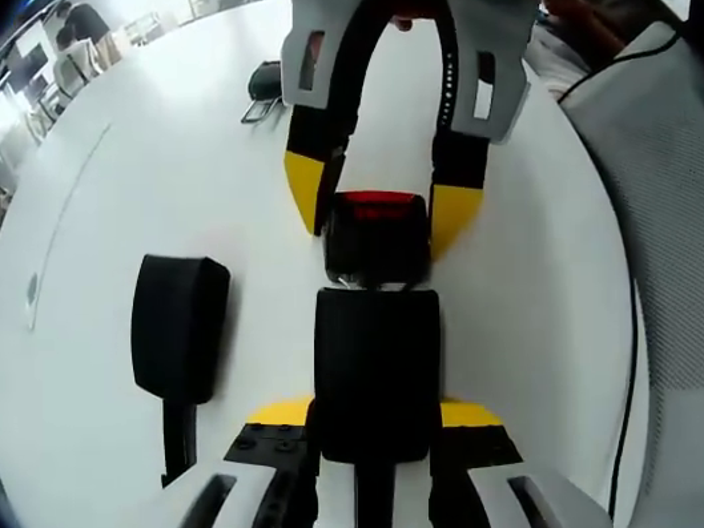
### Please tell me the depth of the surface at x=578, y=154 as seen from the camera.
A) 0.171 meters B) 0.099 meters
A

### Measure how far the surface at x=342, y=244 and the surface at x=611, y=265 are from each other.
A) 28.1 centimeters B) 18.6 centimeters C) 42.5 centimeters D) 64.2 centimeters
B

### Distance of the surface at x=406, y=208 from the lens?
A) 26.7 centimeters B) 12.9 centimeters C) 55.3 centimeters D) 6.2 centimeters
B

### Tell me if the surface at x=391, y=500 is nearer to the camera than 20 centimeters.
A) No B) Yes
B

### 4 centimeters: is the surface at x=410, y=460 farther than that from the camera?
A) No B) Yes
B

